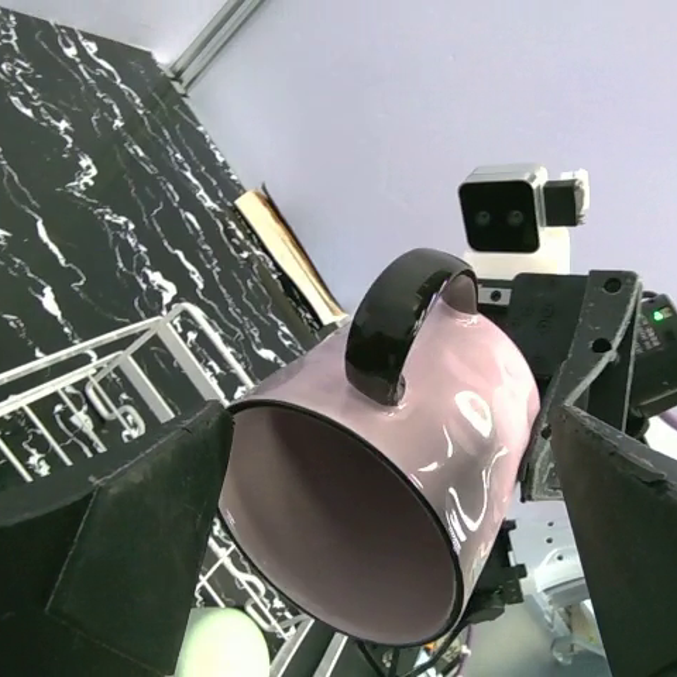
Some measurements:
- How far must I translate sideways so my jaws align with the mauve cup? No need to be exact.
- 0.01 meters to the left
